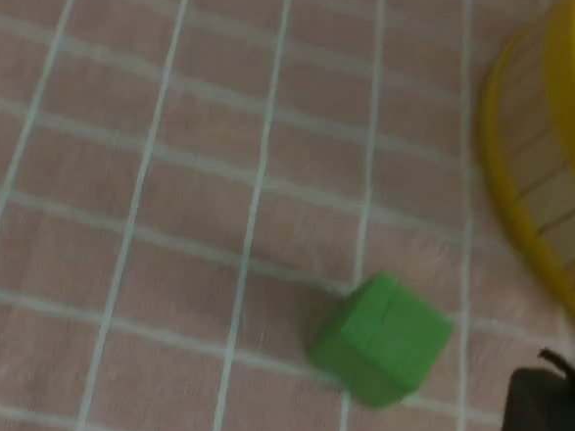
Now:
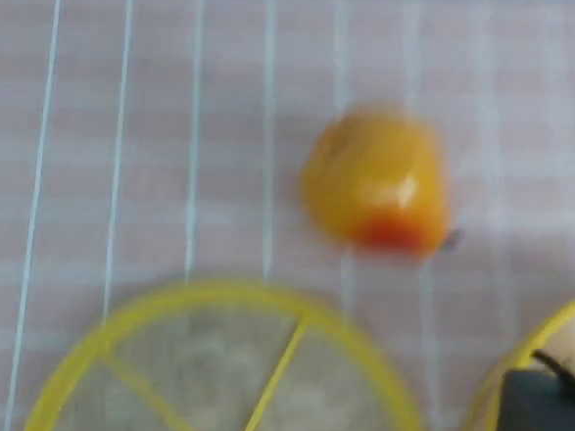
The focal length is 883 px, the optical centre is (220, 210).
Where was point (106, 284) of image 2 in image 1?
out of view
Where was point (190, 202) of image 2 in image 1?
out of view
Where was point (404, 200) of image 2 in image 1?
out of view
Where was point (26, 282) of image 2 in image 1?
out of view
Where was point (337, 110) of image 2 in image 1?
out of view
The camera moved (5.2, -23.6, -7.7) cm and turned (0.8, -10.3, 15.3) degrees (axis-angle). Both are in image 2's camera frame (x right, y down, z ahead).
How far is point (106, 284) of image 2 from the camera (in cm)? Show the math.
In image 1: out of view, so can't triangulate
Depth by eye ≈ 52.9 cm
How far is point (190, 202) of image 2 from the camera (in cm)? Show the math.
In image 1: out of view, so can't triangulate
Depth by eye ≈ 55.5 cm
